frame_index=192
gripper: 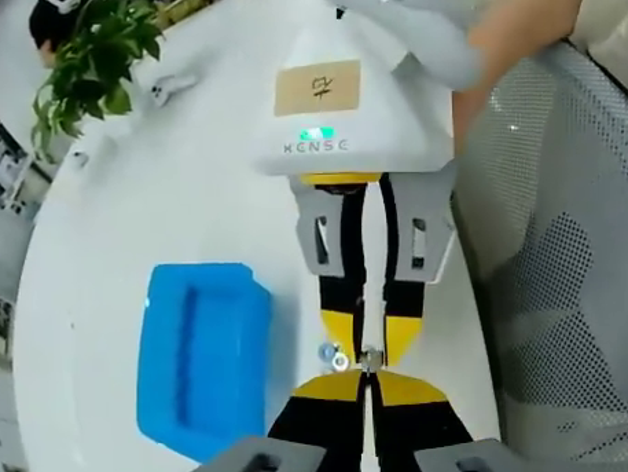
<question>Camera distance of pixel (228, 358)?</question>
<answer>about 24.9 centimetres</answer>
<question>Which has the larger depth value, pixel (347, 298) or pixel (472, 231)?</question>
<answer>pixel (472, 231)</answer>
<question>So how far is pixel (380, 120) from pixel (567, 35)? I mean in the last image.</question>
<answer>about 21.2 centimetres</answer>
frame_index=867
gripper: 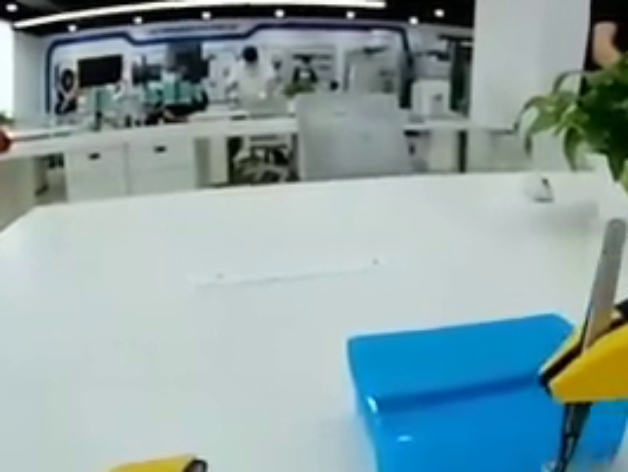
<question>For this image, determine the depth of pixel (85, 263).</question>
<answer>about 68.1 centimetres</answer>
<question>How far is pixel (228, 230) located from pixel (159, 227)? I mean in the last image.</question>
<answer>about 13.3 centimetres</answer>
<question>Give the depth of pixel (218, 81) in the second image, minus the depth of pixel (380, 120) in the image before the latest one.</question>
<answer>509.4 centimetres</answer>
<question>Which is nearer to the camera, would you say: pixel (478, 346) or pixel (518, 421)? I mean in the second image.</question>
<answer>pixel (518, 421)</answer>
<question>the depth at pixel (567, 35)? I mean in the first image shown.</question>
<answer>about 11.2 centimetres</answer>
